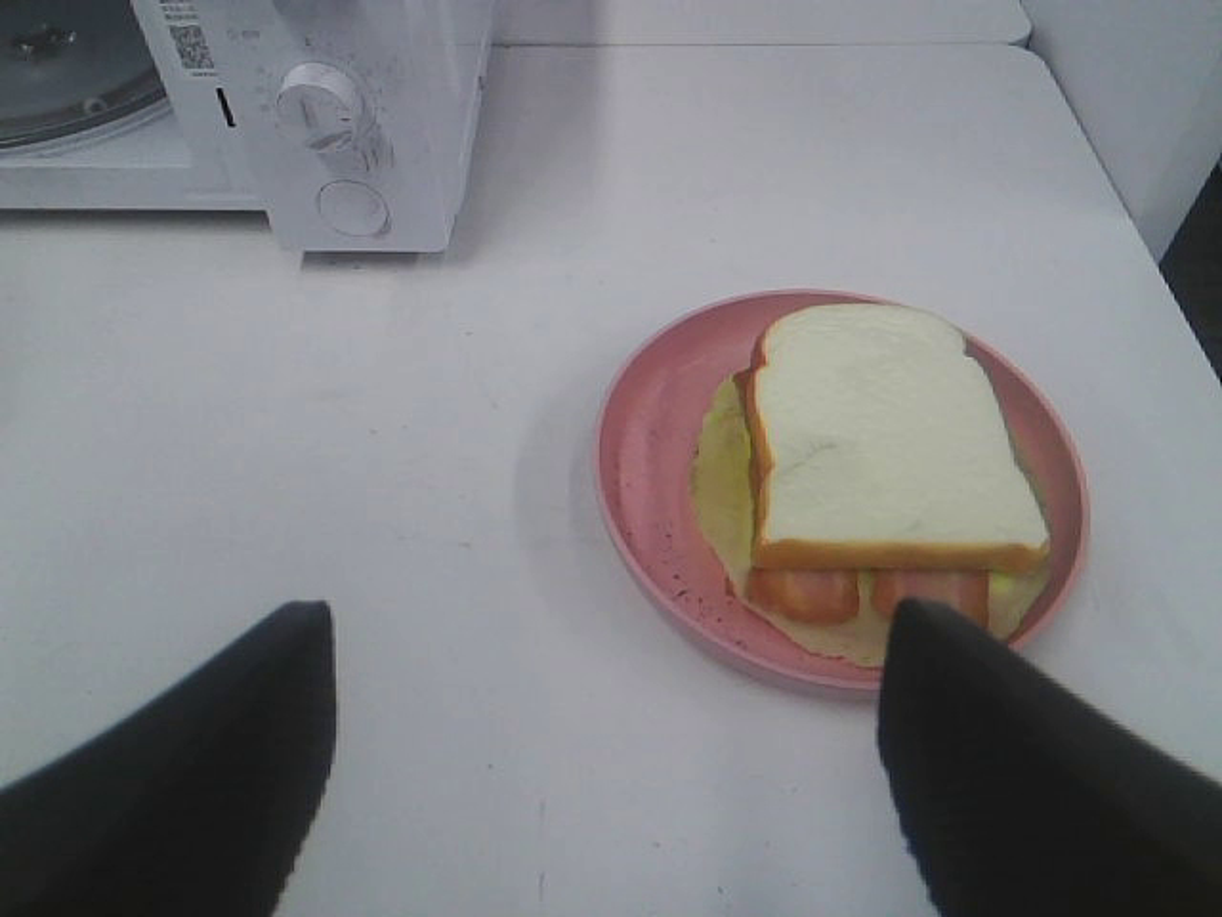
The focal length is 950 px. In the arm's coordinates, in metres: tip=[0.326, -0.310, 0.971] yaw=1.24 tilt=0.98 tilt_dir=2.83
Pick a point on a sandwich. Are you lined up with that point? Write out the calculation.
Sandwich: pixel (860, 482)
Spot straight below the gripper: below the picture
Gap right in the picture ~ 0.099 m
Gap up in the picture ~ 0.153 m
Picture right, in the arm's axes = (cos(yaw), sin(yaw)) = (cos(1.24), sin(1.24)) = (0.325, 0.946)
Picture up, in the arm's axes = (-sin(yaw), cos(yaw)) = (-0.946, 0.325)
Move = gap right * picture right + gap up * picture up = 0.099 * (0.325, 0.946) + 0.153 * (-0.946, 0.325) = (-0.113, 0.143) m
Target = tip + move = (0.326, -0.310) + (-0.113, 0.143) = (0.213, -0.167) m
Length of the move = sqrt((-0.113)**2 + 0.143**2) = 0.182 m
Lined up (within 0.02 m)? 0.182 >= 0.02, so no
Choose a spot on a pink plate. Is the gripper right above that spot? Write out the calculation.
Pink plate: pixel (659, 396)
Spot straight below the gripper: below the picture
Gap right in the picture ~ 0.025 m
Gap up in the picture ~ 0.233 m
Picture right, in the arm's axes = (cos(yaw), sin(yaw)) = (cos(1.24), sin(1.24)) = (0.325, 0.946)
Picture up, in the arm's axes = (-sin(yaw), cos(yaw)) = (-0.946, 0.325)
Move = gap right * picture right + gap up * picture up = 0.025 * (0.325, 0.946) + 0.233 * (-0.946, 0.325) = (-0.212, 0.099) m
Target = tip + move = (0.326, -0.310) + (-0.212, 0.099) = (0.114, -0.211) m
Length of the move = sqrt((-0.212)**2 + 0.099**2) = 0.234 m
Lined up (within 0.02 m)? 0.234 >= 0.02, so no
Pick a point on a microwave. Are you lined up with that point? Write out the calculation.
Microwave: pixel (325, 115)
Spot straight below the gripper: below the picture
Gap right in the picture ~ -0.128 m
Gap up in the picture ~ 0.323 m
Picture right, in the arm's axes = (cos(yaw), sin(yaw)) = (cos(1.24), sin(1.24)) = (0.325, 0.946)
Picture up, in the arm's axes = (-sin(yaw), cos(yaw)) = (-0.946, 0.325)
Move = gap right * picture right + gap up * picture up = -0.128 * (0.325, 0.946) + 0.323 * (-0.946, 0.325) = (-0.347, -0.016) m
Target = tip + move = (0.326, -0.310) + (-0.347, -0.016) = (-0.021, -0.326) m
Length of the move = sqrt((-0.347)**2 + (-0.016)**2) = 0.347 m
Lined up (within 0.02 m)? 0.347 >= 0.02, so no
